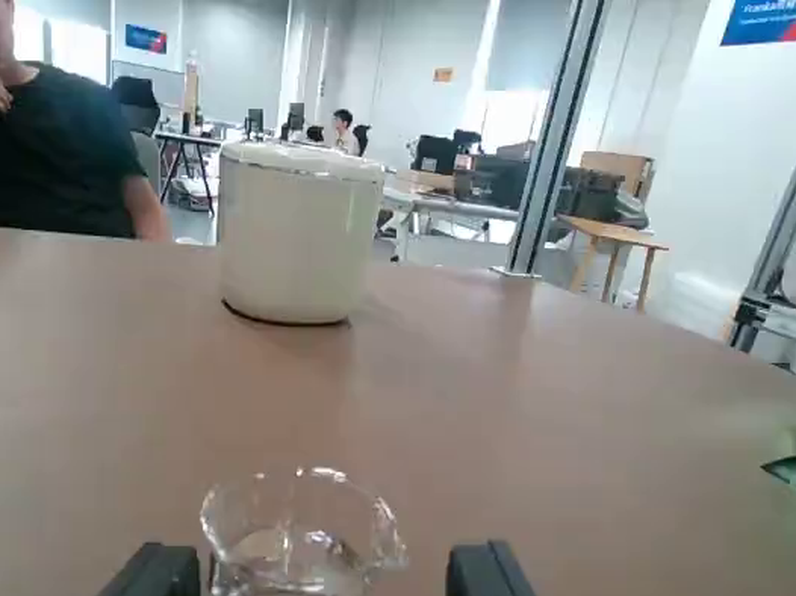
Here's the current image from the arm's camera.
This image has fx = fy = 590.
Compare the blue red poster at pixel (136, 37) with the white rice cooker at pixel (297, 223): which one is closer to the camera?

the white rice cooker

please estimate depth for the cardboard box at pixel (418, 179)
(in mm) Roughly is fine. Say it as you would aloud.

two thousand eight hundred forty-six millimetres

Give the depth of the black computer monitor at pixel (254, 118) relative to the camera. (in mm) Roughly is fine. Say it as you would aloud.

six thousand thirty-three millimetres

